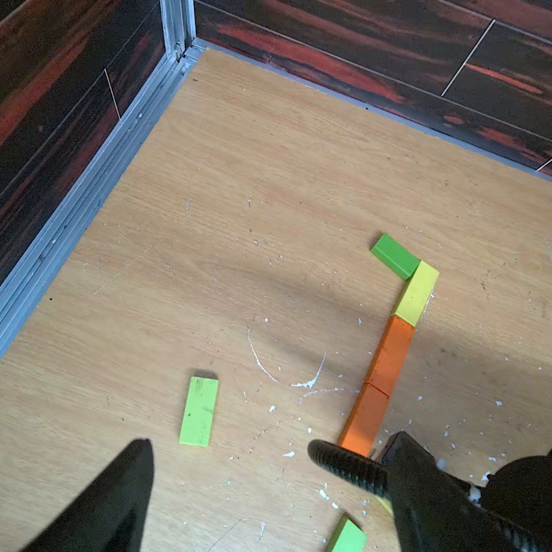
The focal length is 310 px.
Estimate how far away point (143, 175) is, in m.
0.43
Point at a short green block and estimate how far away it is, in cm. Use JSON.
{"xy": [344, 535], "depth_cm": 30.2}
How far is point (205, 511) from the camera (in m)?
0.30
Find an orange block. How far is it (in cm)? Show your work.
Position in the image: (393, 349)
Edge pixels: (377, 388), (404, 320)
Size in pixels = sqrt((404 - 377)**2 + (388 - 320)**2) = 73 px
Actual size ~ 8.8 cm
Distance from the camera = focal length * actual size / size in pixels = 310 * 8.8 / 73 = 37.4 cm
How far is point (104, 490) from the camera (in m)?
0.07
